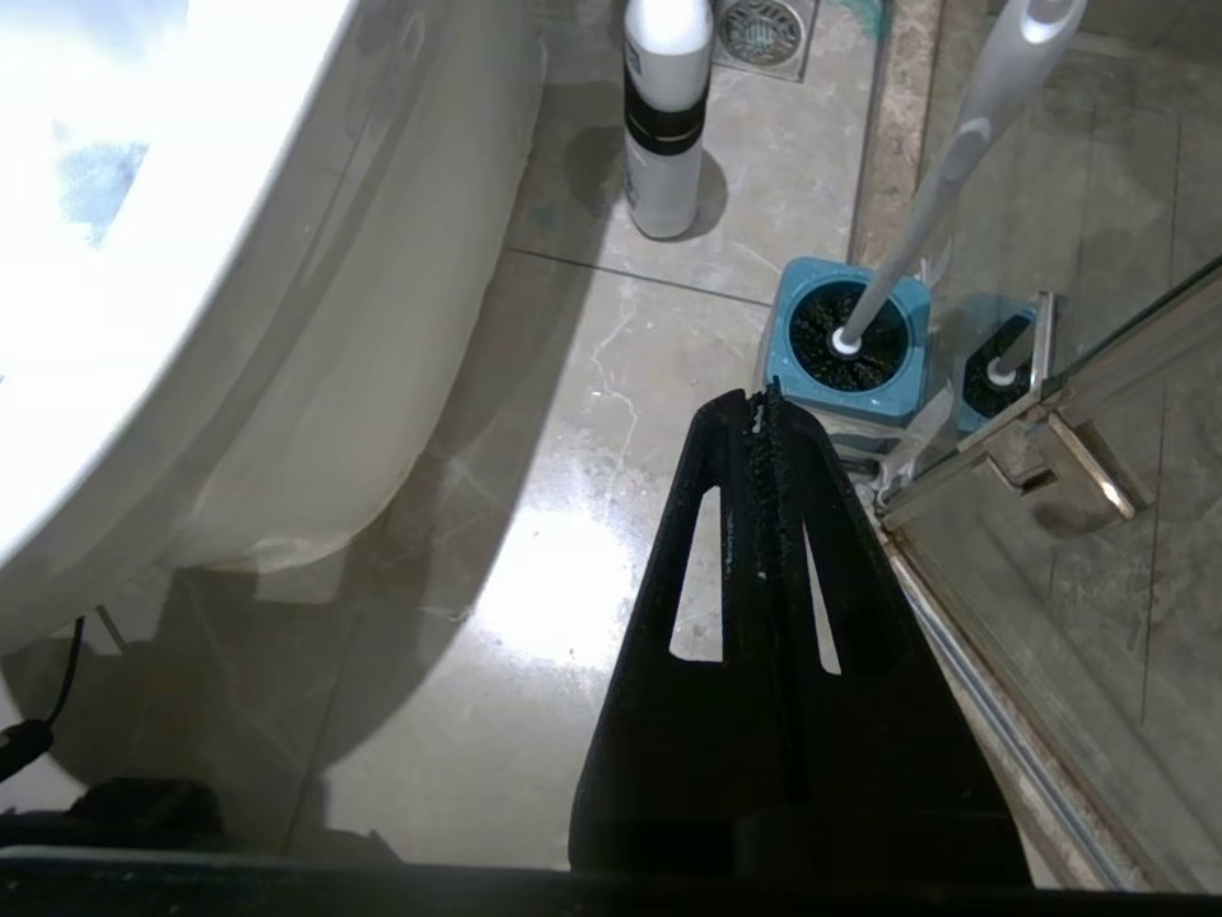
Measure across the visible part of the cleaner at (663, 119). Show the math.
Physical size ≈ 5.5 cm
Endpoints: (625, 119), (704, 119)
Size in the image = 704 - 625 = 79 px
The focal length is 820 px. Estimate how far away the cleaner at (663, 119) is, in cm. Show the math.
Distance = focal length × physical size / size in the image = 820 × 5.5 / 79 = 57.1 cm
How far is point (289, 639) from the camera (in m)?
0.62
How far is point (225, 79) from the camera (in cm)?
29.2
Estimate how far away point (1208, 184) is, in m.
0.27
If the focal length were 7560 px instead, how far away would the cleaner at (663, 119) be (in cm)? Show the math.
Distance = focal length × physical size / size in the image = 7560 × 5.5 / 79 = 526.3 cm
